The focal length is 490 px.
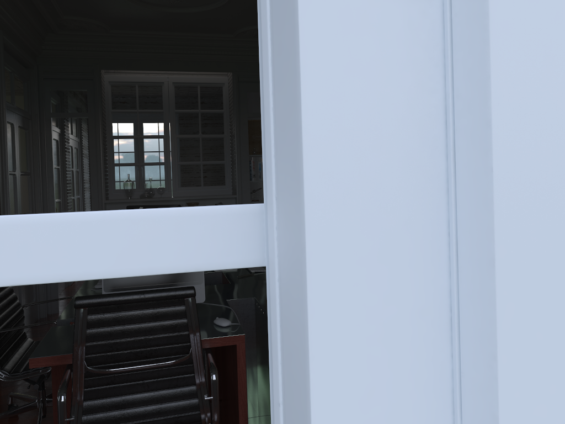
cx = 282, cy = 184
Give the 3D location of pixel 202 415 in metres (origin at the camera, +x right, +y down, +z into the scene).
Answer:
(-0.31, 0.91, 1.93)

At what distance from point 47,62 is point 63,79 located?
24 centimetres

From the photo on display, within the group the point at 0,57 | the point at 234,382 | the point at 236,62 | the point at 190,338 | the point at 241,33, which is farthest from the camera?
the point at 236,62

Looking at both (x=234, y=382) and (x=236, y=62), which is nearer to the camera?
(x=234, y=382)

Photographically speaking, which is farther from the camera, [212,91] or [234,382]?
[212,91]

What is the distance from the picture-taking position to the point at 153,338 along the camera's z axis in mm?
1816

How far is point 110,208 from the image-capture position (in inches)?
222

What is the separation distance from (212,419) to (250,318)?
0.88 metres

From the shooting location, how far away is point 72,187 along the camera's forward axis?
751 cm

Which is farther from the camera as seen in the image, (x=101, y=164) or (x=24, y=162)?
(x=101, y=164)

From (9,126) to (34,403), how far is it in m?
2.60

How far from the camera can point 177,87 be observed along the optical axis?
5977 mm

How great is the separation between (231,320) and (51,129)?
392 centimetres

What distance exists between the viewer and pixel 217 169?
610cm

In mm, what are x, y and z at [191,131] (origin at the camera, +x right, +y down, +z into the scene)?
(-1119, -653, 6022)

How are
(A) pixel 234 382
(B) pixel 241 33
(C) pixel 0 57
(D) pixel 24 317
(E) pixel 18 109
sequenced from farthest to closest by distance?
1. (B) pixel 241 33
2. (E) pixel 18 109
3. (C) pixel 0 57
4. (D) pixel 24 317
5. (A) pixel 234 382

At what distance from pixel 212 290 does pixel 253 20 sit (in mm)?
3023

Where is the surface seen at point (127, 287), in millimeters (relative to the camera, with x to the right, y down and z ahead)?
(-746, 494, 2354)

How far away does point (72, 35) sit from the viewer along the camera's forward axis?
5206mm

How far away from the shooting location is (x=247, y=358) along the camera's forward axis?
9.13 ft

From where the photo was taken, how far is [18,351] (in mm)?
2828

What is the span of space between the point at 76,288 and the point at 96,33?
11.1ft

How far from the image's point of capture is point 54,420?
91.0 inches
